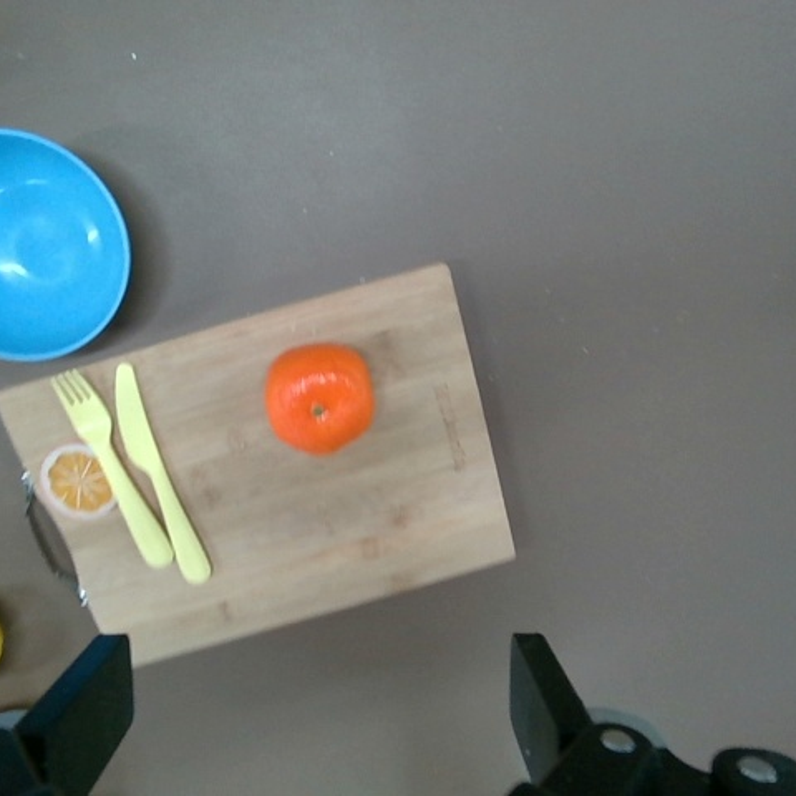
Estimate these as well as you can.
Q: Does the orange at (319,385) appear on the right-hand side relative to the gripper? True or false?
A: False
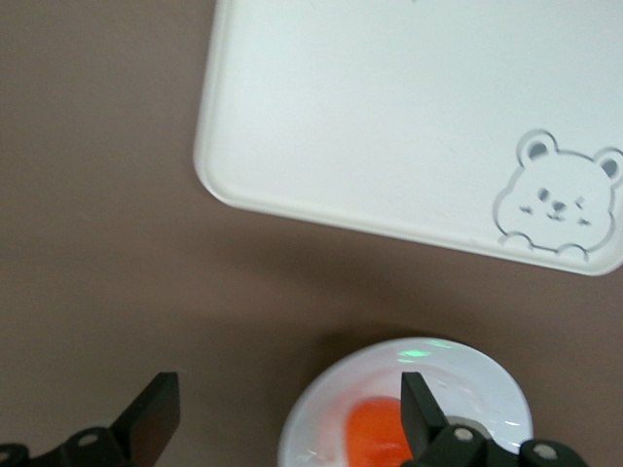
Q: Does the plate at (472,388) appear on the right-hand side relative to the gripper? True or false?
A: True
